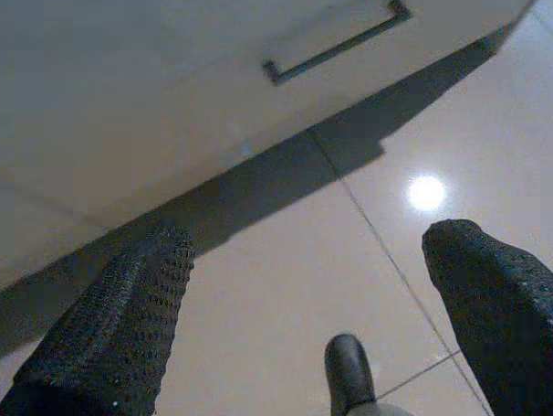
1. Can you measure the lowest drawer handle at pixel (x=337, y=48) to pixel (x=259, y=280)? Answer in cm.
~42 centimetres
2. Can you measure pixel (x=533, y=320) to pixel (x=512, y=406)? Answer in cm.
~2 centimetres
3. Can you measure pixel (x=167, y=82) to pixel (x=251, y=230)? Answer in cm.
~37 centimetres
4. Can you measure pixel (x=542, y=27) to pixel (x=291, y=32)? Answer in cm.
~70 centimetres
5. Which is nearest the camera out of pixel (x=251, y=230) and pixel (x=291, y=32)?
Pixel (x=291, y=32)
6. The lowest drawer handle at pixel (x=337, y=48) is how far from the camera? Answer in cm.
~44 centimetres
